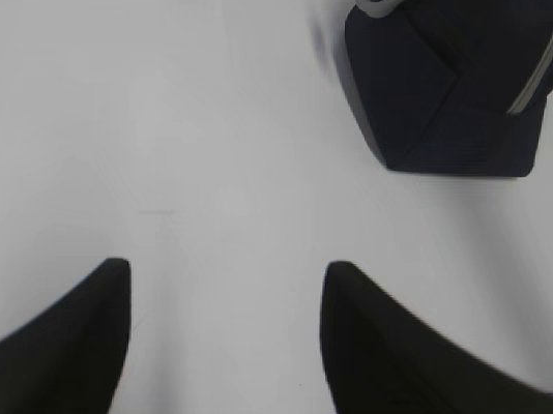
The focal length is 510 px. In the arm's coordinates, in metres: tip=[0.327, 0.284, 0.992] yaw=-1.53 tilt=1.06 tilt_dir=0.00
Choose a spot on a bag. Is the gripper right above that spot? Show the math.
Bag: at (450, 32)
Where the gripper would land: below the image
Offset right in the image: about 0.188 m
Offset up in the image: about 0.303 m
Image right, in the arm's axes = (cos(yaw), sin(yaw)) = (cos(-1.53), sin(-1.53)) = (0.041, -0.999)
Image up, in the arm's axes = (-sin(yaw), cos(yaw)) = (0.999, 0.041)
Move = offset right * image right + offset up * image up = 0.188 * (0.041, -0.999) + 0.303 * (0.999, 0.041) = (0.310, -0.175) m
Target = tip + move = (0.327, 0.284) + (0.310, -0.175) = (0.637, 0.109) m
Distance to move = sqrt(0.310^2 + (-0.175)^2) = 0.356 m
Lined up (within 0.02 m)? 0.356 >= 0.02, so no
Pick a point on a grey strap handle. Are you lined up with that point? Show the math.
Grey strap handle: at (381, 8)
Where the gripper would land: below the image
Offset right in the image: about 0.155 m
Offset up in the image: about 0.377 m
Image right, in the arm's axes = (cos(yaw), sin(yaw)) = (cos(-1.53), sin(-1.53)) = (0.041, -0.999)
Image up, in the arm's axes = (-sin(yaw), cos(yaw)) = (0.999, 0.041)
Move = offset right * image right + offset up * image up = 0.155 * (0.041, -0.999) + 0.377 * (0.999, 0.041) = (0.383, -0.139) m
Target = tip + move = (0.327, 0.284) + (0.383, -0.139) = (0.710, 0.145) m
Distance to move = sqrt(0.383^2 + (-0.139)^2) = 0.407 m
Lined up (within 0.02 m)? 0.407 >= 0.02, so no
